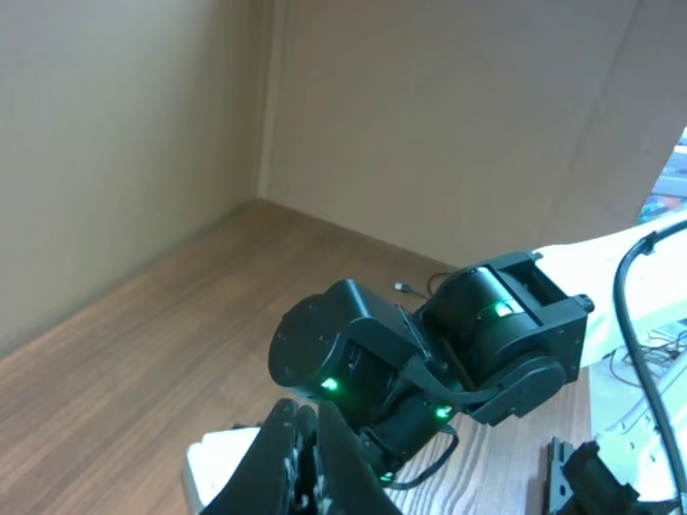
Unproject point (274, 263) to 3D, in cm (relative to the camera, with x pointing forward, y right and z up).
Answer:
(95.0, -14.4, -1.3)

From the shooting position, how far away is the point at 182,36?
0.751 m

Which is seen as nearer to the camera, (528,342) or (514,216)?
(528,342)

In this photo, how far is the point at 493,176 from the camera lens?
0.945 m

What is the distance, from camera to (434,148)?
96.2 centimetres

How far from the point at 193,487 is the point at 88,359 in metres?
0.497

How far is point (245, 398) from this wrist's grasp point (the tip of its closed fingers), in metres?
0.595

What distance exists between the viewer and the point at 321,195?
1121 mm

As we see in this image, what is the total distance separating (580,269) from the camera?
0.285 m

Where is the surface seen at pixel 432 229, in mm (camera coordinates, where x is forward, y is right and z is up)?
(1046, 196, 62)

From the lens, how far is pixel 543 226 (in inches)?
37.34

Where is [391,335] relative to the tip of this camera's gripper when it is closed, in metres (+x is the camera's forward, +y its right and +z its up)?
(0.159, 0.033, -0.008)

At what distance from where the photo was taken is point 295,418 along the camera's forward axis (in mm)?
83

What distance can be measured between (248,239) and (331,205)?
230mm

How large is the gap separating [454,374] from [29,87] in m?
0.594

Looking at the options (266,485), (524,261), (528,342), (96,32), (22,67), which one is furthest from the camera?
(96,32)

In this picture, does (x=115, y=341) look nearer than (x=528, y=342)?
No

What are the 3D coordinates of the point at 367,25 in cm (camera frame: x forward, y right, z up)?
(90.5, 4.5, 45.2)

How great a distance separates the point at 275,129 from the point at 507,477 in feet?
2.753

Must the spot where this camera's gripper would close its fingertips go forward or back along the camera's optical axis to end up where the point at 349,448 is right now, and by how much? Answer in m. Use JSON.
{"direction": "back", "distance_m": 0.023}

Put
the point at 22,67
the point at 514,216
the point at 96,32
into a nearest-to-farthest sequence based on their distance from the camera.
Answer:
1. the point at 22,67
2. the point at 96,32
3. the point at 514,216

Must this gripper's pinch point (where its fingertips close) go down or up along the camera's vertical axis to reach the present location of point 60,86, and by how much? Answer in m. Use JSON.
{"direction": "up", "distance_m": 0.259}

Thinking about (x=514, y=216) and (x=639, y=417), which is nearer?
(x=639, y=417)

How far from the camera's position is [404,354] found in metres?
0.262

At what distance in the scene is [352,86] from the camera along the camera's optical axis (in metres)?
0.970

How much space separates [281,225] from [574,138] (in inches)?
24.48

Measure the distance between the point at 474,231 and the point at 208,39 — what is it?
0.648m
